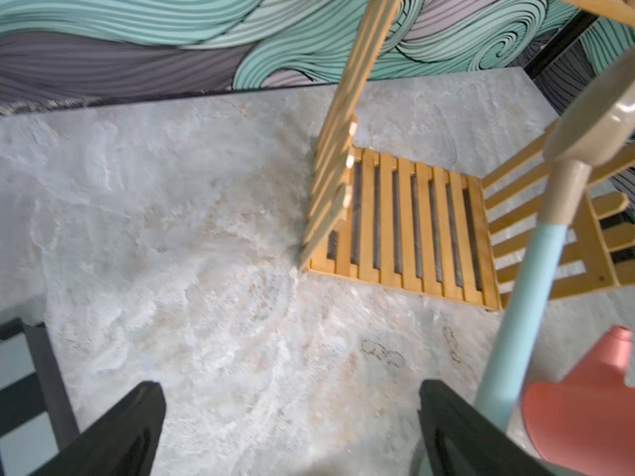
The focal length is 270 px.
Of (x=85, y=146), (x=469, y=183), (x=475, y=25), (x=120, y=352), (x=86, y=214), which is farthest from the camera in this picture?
(x=475, y=25)

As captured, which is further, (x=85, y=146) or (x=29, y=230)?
(x=85, y=146)

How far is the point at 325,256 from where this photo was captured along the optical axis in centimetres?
35.2

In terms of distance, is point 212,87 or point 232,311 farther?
point 212,87

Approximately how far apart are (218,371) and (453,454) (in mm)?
265

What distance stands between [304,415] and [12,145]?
0.482m

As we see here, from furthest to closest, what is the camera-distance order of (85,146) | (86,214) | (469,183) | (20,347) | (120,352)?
(469,183), (85,146), (86,214), (120,352), (20,347)

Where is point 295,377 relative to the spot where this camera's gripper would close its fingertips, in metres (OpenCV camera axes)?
(-0.017, 0.100, 0.211)

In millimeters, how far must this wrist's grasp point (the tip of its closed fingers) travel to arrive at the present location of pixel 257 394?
230

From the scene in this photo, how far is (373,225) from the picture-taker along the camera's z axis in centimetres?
39.8

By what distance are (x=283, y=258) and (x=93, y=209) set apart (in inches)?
9.68

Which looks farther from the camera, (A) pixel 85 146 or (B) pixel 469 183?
(B) pixel 469 183

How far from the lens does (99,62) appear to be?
344 mm

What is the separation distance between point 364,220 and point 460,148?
0.278 metres

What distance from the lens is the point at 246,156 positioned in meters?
0.396

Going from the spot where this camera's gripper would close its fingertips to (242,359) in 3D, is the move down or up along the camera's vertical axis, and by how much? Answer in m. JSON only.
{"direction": "down", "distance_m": 0.079}

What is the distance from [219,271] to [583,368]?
1.458 feet

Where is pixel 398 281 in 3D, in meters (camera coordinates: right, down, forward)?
(0.106, 0.055, 0.372)

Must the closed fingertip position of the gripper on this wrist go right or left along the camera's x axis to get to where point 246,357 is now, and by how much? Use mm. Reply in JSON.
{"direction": "left", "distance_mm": 73}

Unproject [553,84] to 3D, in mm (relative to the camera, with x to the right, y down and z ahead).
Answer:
(580, -357, 729)

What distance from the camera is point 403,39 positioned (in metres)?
0.516

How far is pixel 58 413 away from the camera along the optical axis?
0.215 metres

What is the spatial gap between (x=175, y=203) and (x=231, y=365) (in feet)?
0.674

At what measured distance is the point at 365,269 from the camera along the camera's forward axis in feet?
1.191

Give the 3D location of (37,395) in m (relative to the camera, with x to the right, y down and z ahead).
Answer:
(-0.242, 0.128, 0.205)

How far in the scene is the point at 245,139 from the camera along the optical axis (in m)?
0.407

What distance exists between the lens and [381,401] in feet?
1.060
